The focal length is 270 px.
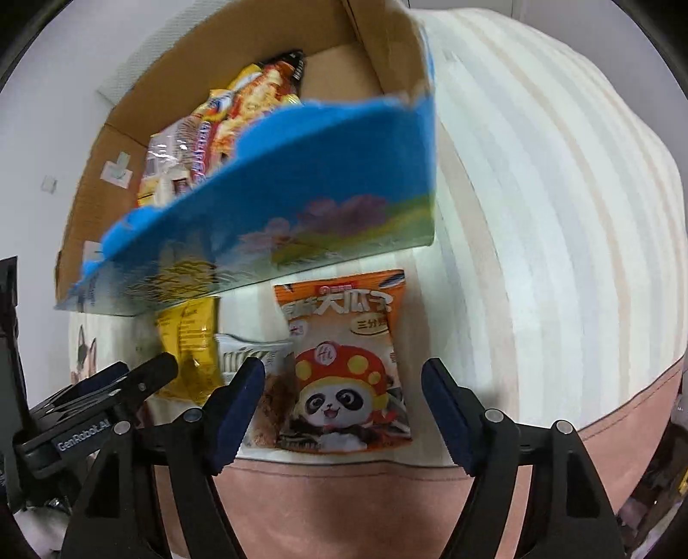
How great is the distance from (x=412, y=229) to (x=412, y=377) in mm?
89

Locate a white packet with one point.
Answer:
(245, 355)

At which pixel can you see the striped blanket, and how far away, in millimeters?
[538,215], 129 millimeters

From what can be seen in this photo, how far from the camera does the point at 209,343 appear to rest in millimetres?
197

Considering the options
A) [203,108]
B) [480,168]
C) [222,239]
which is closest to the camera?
[222,239]

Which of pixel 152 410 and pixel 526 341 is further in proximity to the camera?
pixel 152 410

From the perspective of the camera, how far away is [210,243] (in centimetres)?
10.6

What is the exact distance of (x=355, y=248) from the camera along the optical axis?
14.5cm

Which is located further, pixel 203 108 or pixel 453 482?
pixel 203 108

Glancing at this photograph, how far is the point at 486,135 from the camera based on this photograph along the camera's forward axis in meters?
0.141

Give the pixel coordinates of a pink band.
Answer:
[387, 495]

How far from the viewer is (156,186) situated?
0.214 meters

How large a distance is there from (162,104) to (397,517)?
518mm

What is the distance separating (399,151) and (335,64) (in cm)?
22.1

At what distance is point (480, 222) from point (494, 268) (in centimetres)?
2.9

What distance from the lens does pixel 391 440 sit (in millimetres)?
139

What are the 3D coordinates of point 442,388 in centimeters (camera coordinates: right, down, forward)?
(3.7, 3.6, 8.8)

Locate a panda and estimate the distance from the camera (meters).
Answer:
[344,344], 0.147 meters

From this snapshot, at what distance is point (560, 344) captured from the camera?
12.5 cm

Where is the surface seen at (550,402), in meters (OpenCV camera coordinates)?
(0.140, 0.075, 0.125)

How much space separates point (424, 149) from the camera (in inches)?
2.48
